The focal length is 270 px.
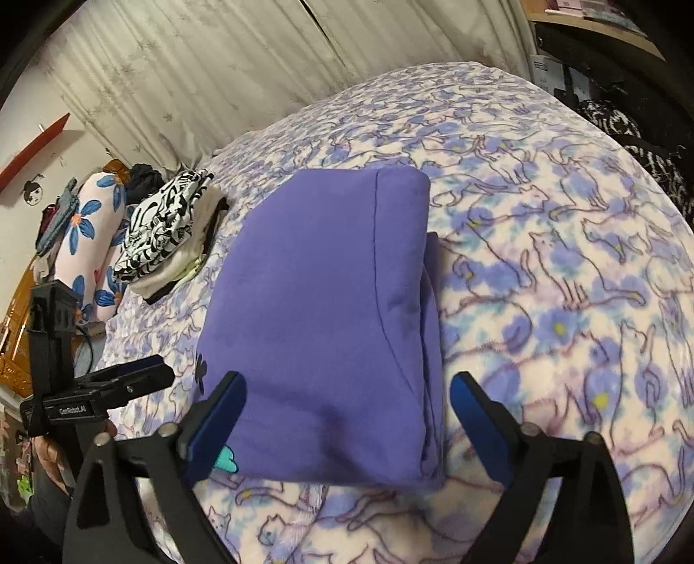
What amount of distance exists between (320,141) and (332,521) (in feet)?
2.39

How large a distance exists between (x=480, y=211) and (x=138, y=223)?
0.77m

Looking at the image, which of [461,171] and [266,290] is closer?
[266,290]

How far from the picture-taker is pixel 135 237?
51.7 cm

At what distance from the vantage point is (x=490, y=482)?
0.450 feet

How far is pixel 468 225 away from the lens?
0.29m

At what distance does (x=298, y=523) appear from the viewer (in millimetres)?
172

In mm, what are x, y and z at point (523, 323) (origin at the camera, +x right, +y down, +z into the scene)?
(154, 21, 197)

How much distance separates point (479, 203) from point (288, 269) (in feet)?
0.83

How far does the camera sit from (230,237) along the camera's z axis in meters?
0.53

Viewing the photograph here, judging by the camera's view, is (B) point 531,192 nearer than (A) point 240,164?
Yes

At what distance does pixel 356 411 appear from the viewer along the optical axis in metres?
0.17

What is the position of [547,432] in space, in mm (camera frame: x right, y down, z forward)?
(147, 98, 136)

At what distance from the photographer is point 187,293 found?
19.41 inches

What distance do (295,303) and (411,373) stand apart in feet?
0.34

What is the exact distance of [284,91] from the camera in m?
0.99

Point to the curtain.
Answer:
[195, 65]
